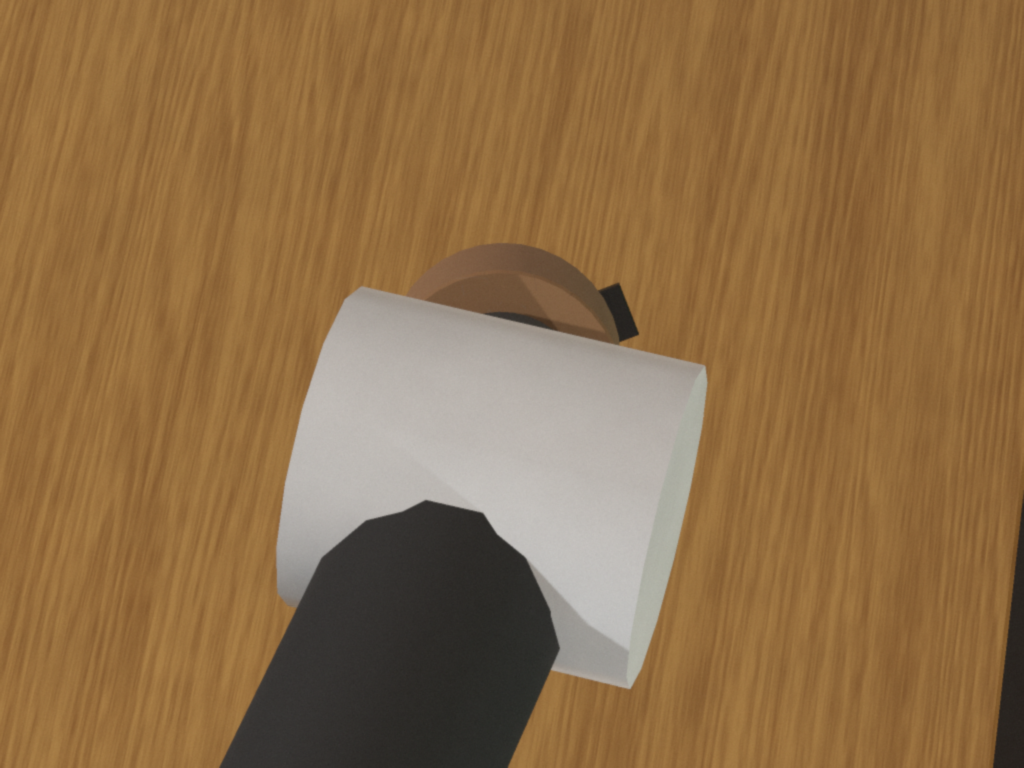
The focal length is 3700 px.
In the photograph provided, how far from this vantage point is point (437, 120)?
178.0 cm

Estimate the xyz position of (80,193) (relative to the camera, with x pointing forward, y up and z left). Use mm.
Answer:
(1766, 91, 206)

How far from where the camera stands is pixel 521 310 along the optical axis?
47.97 inches

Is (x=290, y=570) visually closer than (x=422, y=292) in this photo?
Yes

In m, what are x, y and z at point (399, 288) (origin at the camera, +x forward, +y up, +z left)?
(1.739, 0.045, 0.053)

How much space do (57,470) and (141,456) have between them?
3.9 cm

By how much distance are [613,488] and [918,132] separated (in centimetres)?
78.0

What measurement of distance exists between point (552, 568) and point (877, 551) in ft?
2.177

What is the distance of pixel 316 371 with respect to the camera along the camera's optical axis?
1041 mm

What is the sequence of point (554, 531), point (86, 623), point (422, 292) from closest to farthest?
point (554, 531) < point (422, 292) < point (86, 623)

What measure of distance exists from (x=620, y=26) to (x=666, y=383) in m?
0.776

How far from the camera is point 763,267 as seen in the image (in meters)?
1.740

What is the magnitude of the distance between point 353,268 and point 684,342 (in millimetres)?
160

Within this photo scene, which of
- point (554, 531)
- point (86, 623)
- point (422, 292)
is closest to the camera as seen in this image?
point (554, 531)

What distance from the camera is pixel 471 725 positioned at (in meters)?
1.007

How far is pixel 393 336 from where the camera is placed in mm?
1051

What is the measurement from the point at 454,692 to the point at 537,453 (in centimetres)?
7.2

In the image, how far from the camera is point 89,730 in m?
1.643

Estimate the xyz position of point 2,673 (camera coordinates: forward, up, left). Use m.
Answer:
(1.656, -0.130, 0.228)

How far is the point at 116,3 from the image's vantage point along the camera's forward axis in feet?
5.950

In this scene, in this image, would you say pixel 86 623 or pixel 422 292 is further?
pixel 86 623

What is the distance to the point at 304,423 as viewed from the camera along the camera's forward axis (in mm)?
1036
